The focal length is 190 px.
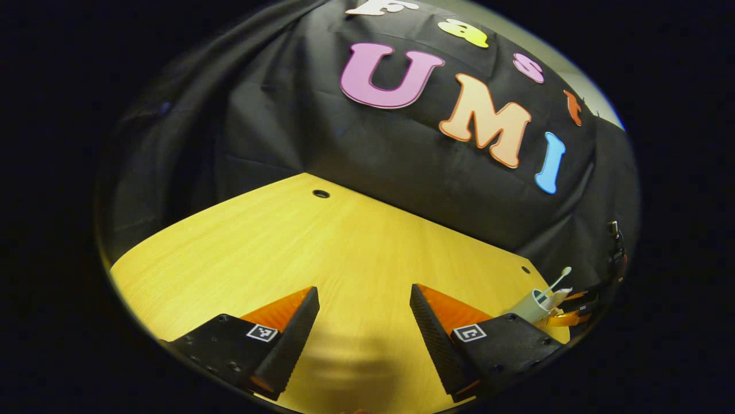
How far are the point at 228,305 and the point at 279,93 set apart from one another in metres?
0.690

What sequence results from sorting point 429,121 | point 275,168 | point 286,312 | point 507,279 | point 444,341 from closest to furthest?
point 444,341
point 286,312
point 507,279
point 429,121
point 275,168

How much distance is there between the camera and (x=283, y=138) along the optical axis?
0.549m

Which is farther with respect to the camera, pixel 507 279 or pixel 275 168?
pixel 275 168

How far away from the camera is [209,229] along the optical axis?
0.767 feet

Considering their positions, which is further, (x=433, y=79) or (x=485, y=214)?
(x=485, y=214)

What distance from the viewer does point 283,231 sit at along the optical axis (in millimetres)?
325

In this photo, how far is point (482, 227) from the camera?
626 mm

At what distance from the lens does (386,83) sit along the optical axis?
450 millimetres

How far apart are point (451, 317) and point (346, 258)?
25.1cm

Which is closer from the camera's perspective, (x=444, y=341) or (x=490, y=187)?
(x=444, y=341)

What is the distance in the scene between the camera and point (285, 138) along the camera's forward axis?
550 millimetres

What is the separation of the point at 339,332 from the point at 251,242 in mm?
212

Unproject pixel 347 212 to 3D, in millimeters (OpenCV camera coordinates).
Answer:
(-53, -2, 496)

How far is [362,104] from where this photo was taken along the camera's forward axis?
1.645 feet

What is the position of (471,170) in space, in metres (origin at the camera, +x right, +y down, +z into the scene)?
(0.354, -0.165, 0.541)

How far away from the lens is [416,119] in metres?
0.500

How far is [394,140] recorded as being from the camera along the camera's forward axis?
0.546 meters

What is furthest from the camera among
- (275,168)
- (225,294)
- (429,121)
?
(275,168)

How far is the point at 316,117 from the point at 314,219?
1.356 ft

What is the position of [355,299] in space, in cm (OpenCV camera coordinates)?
(-1.8, 14.1, 24.0)

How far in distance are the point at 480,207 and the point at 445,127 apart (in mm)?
347

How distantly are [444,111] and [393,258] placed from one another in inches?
20.66
